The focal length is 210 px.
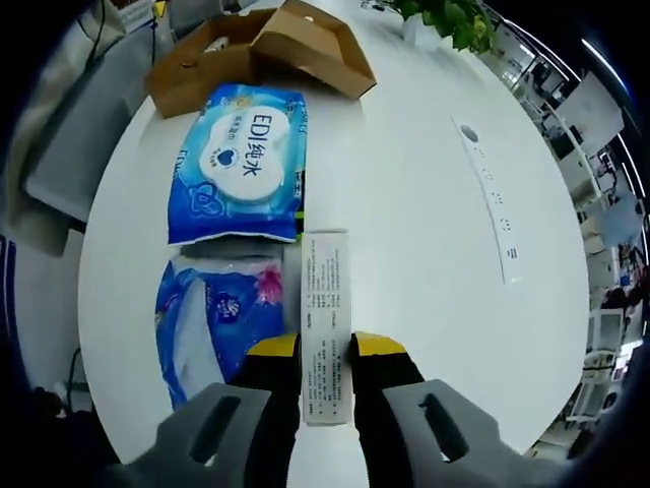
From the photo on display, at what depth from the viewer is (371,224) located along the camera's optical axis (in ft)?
0.651

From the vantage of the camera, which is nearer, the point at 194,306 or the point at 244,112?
the point at 194,306

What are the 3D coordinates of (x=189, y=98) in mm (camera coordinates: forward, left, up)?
(194, 182, 189)

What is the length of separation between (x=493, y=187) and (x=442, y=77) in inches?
12.78

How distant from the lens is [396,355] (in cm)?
7.9

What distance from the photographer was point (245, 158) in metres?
0.156

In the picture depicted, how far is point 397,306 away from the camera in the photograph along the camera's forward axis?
0.584ft

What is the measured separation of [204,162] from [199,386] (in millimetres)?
164

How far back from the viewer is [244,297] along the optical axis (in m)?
0.121

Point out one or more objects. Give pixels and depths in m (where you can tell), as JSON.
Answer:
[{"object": "shoe box", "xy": [259, 47]}, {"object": "table", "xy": [427, 224], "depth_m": 0.207}, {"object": "slim white carton", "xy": [325, 305], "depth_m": 0.117}, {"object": "socket strip", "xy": [490, 193], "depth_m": 0.239}, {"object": "grey chair", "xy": [76, 132]}]

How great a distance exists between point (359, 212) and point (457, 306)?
0.466 feet

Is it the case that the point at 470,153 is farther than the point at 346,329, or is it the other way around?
the point at 470,153

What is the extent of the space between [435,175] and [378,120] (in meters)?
0.103

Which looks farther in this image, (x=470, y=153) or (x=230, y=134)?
(x=470, y=153)

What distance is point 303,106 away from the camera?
7.41 inches

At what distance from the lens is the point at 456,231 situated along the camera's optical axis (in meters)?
0.210

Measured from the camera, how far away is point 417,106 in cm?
27.5

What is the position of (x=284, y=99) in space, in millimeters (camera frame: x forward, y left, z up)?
(189, 44, 149)
